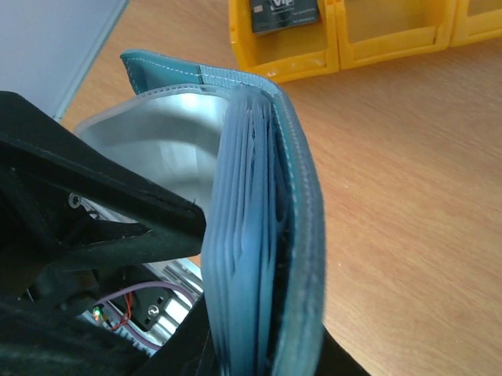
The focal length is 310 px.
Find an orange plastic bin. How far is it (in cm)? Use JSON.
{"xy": [427, 29], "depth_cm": 33.4}
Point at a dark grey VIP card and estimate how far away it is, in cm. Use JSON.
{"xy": [271, 15], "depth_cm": 40.6}
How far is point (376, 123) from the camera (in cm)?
38.6
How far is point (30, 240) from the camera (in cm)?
11.5
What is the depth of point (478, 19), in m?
0.323
